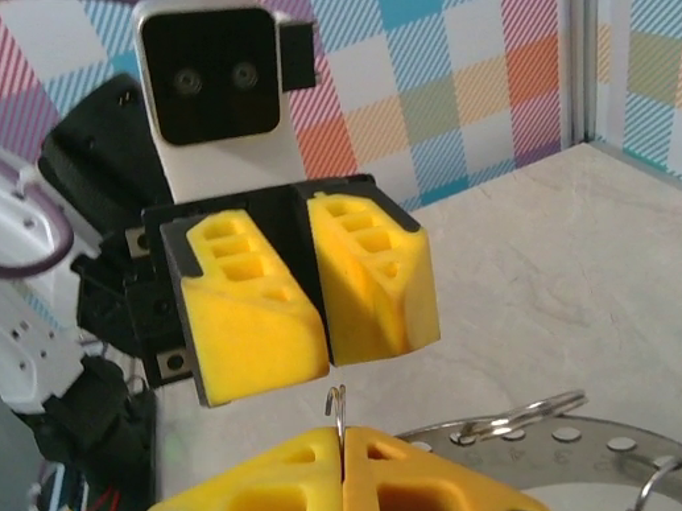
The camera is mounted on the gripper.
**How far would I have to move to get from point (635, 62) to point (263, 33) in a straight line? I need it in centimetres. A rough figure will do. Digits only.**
73

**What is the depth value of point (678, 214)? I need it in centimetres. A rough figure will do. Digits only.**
63

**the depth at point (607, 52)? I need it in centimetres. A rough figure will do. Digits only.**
76

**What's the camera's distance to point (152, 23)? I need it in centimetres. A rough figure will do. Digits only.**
15

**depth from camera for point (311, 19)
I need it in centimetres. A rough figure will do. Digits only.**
67

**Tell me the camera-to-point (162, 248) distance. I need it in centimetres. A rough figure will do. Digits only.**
17

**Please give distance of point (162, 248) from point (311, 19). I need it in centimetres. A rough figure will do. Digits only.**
59

